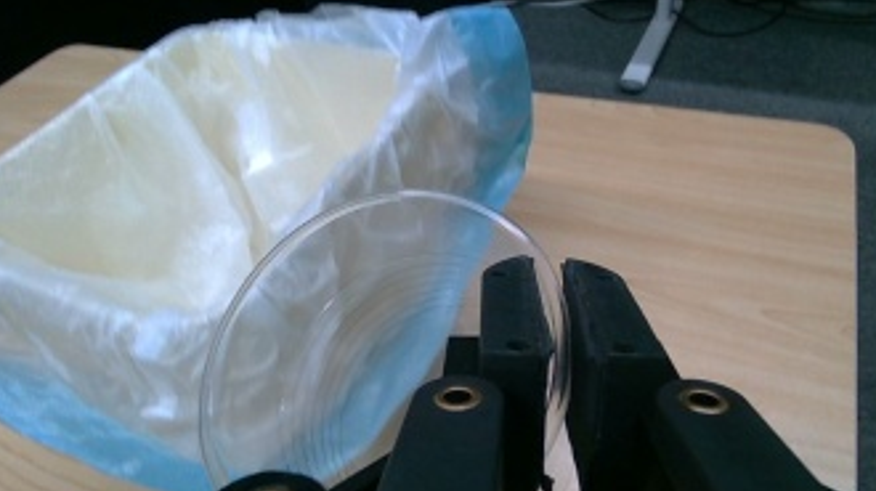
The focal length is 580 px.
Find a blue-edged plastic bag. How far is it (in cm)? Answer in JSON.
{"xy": [277, 115], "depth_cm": 29.4}
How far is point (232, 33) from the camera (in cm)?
28.5
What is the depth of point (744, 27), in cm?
164.7
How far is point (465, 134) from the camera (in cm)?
24.0
